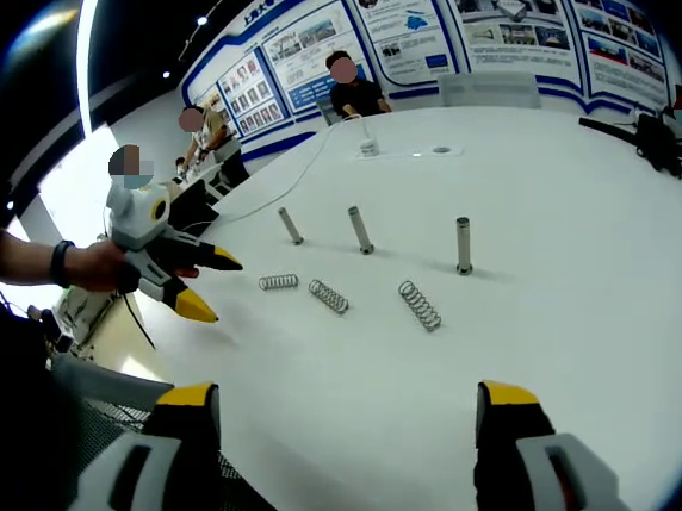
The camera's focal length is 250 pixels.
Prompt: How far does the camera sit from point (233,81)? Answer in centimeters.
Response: 266.4 cm

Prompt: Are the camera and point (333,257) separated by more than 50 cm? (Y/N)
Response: N

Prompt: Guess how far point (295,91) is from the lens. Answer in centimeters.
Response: 238.4 cm

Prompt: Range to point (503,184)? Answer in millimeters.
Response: 309 mm

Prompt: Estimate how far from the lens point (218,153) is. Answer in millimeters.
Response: 2179 mm

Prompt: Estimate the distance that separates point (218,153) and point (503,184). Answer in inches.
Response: 100.8 in

